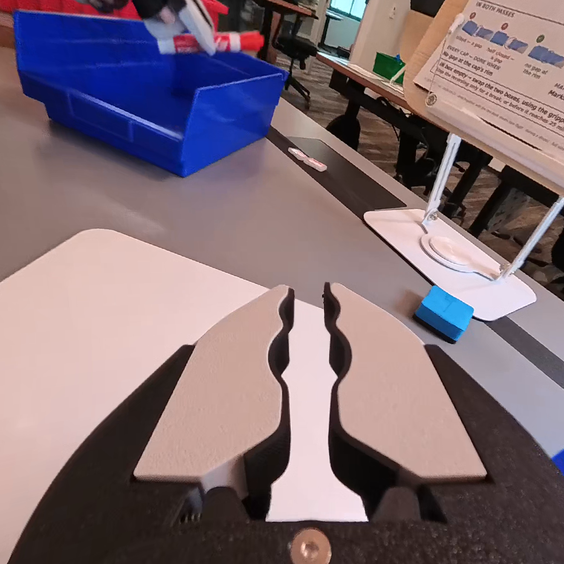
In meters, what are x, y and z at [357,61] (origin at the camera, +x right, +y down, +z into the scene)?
(1.078, -2.984, 4.909)

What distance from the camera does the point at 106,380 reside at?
216 mm

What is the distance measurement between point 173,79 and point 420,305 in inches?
23.45

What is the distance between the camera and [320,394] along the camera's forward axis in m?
0.242

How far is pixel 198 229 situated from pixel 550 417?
14.85 inches

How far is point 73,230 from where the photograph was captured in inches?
12.55

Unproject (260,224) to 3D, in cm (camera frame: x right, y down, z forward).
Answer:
(-2.2, -6.4, 40.8)

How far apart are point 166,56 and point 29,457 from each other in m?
0.642

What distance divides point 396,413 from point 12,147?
476 mm

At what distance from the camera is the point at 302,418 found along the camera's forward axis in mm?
224

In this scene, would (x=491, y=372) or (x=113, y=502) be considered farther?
(x=491, y=372)

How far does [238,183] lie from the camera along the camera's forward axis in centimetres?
47.5

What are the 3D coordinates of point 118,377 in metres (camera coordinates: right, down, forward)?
(-0.100, 0.061, 0.219)

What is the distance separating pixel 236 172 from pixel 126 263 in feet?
0.810

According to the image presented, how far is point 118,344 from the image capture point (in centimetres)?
23.8

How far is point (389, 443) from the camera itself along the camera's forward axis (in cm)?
6.4

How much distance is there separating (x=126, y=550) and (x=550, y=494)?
7.1 centimetres

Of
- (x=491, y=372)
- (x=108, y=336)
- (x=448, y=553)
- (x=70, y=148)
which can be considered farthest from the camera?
(x=70, y=148)

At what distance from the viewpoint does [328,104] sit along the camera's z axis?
4479mm

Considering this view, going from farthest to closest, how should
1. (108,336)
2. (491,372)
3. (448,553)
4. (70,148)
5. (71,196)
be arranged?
(70,148), (71,196), (491,372), (108,336), (448,553)

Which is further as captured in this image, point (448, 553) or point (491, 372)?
point (491, 372)

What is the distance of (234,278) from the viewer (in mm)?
321

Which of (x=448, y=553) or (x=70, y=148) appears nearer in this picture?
(x=448, y=553)
